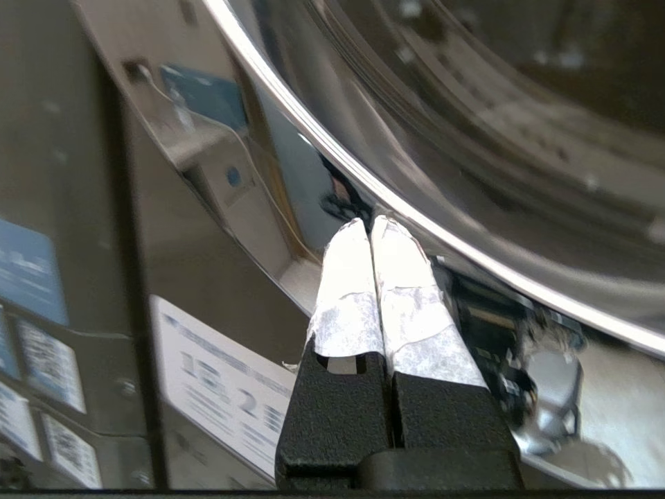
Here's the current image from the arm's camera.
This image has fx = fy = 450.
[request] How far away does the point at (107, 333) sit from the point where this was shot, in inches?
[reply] 17 in
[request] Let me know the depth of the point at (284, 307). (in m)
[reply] 0.24 m
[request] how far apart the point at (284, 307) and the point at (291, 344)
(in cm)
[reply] 2 cm
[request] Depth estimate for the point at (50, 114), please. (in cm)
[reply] 34 cm
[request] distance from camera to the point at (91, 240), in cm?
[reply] 38 cm
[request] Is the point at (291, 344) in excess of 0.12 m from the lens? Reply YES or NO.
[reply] YES
